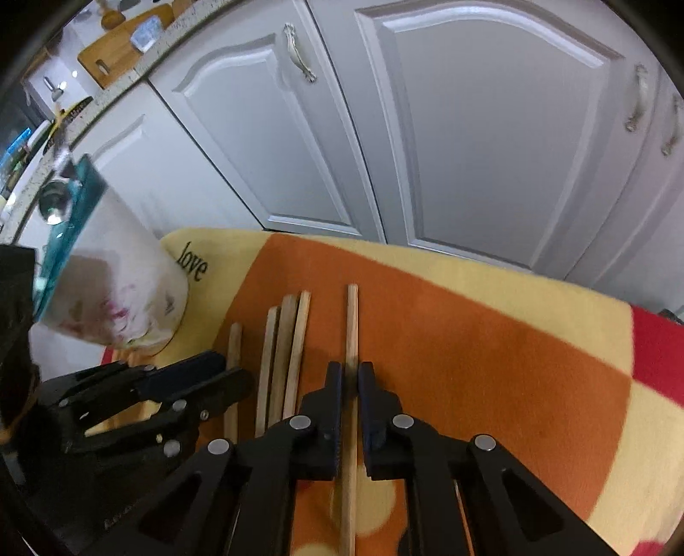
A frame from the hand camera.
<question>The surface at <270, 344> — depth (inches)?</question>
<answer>Roughly 5.9 inches from the viewpoint.</answer>
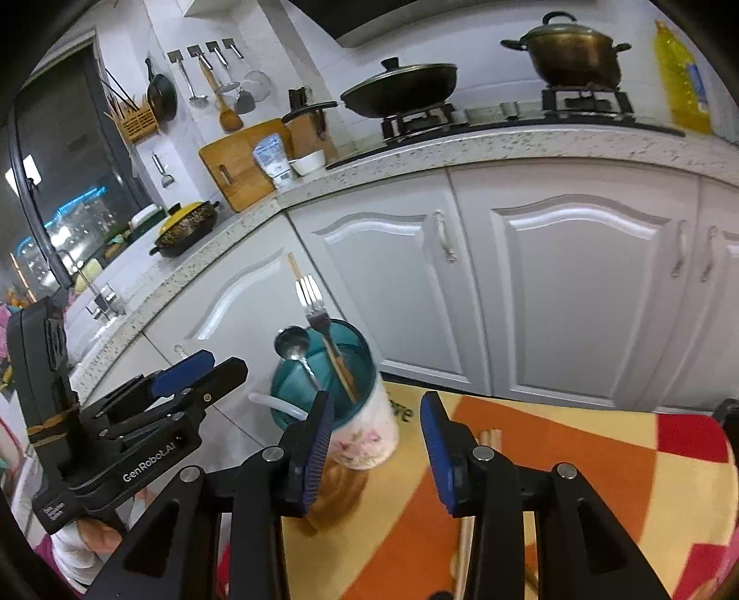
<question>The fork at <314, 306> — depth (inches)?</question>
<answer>Roughly 11.3 inches from the viewpoint.</answer>
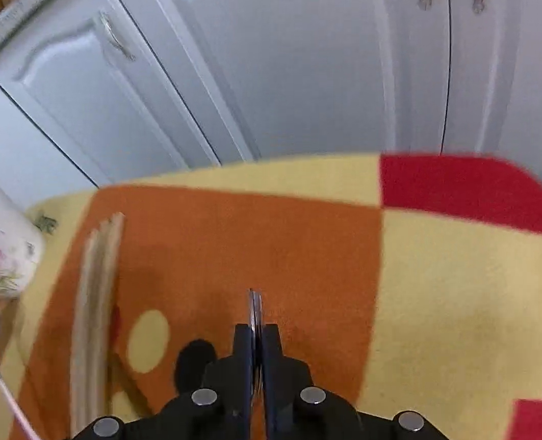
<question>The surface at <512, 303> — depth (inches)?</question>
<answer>Roughly 4.9 inches from the viewpoint.</answer>
